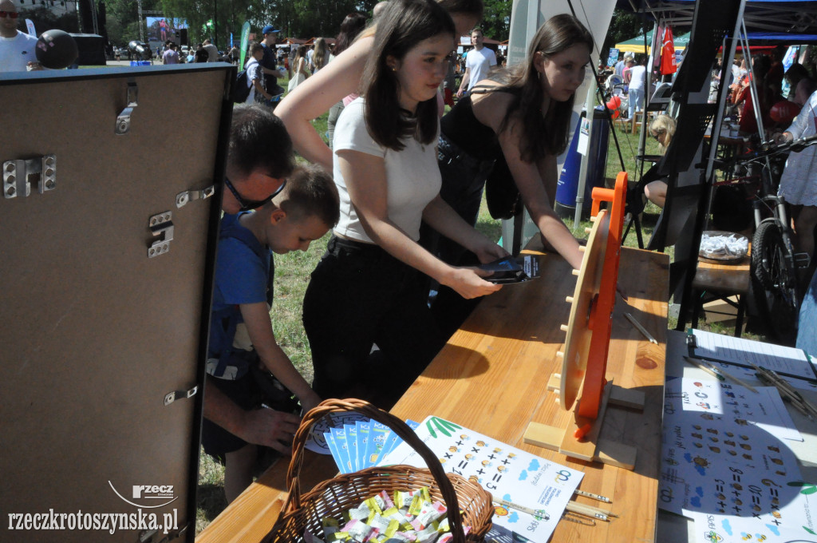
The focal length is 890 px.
the black trousers @ 367,319 width across (centimeters) = 42
viewer distance to the dark handbag @ 503,192 (centimeters) = 273
proximity winner the sunglasses on man's face @ 251,202 vs the black trousers @ 367,319 = sunglasses on man's face
the printed worksheet @ 742,406 camera range (centimeters) = 199
the black trousers @ 367,319–the sunglasses on man's face @ 251,202 distance (centimeters) = 50
